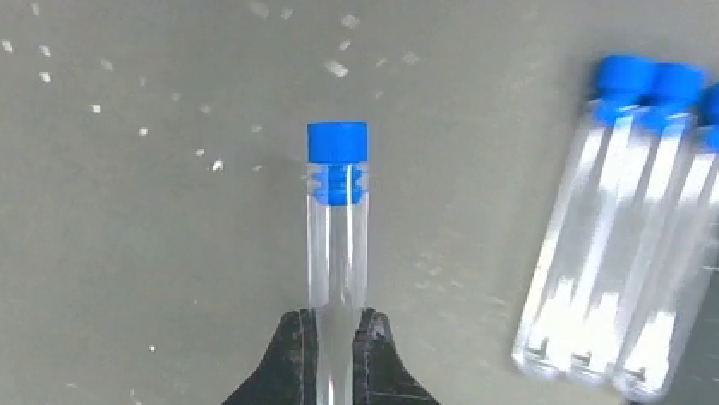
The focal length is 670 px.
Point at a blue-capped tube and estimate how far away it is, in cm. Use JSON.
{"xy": [692, 242], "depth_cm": 18.5}
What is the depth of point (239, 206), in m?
0.185
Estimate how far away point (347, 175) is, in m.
0.136
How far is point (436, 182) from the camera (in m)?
0.184
